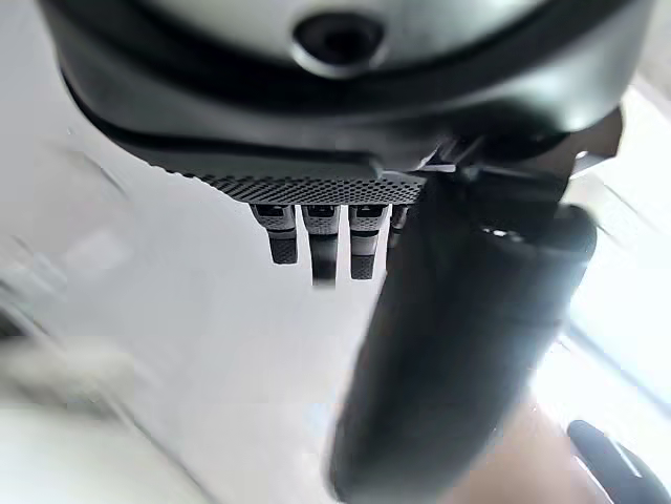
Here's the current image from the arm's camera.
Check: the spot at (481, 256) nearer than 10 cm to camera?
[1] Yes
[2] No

1

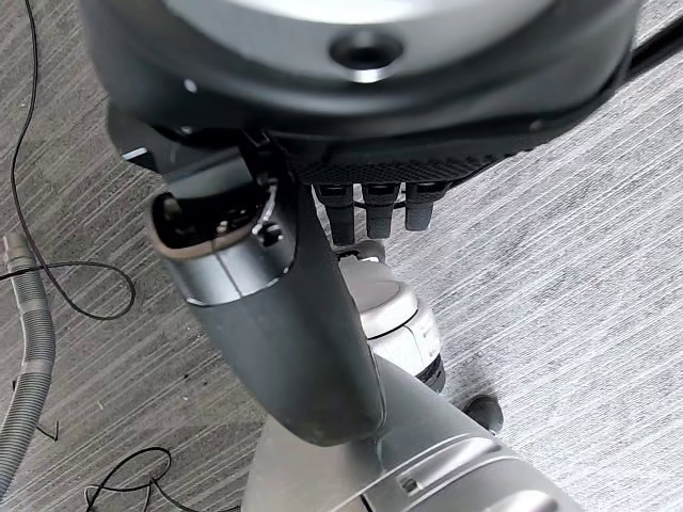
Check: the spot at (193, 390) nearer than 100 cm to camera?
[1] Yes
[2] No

1

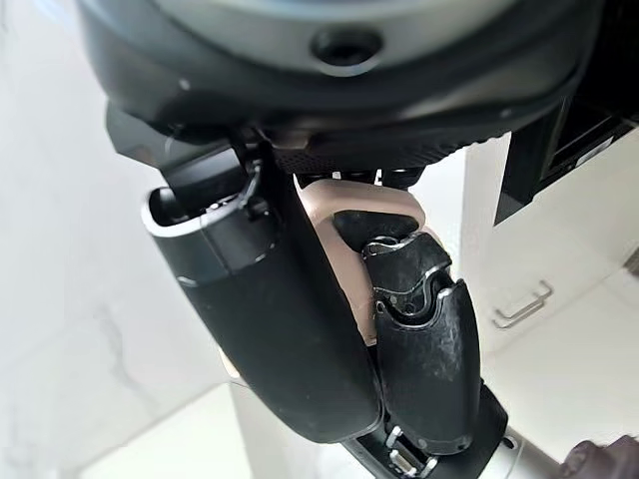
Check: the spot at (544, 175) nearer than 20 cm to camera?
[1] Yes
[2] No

2

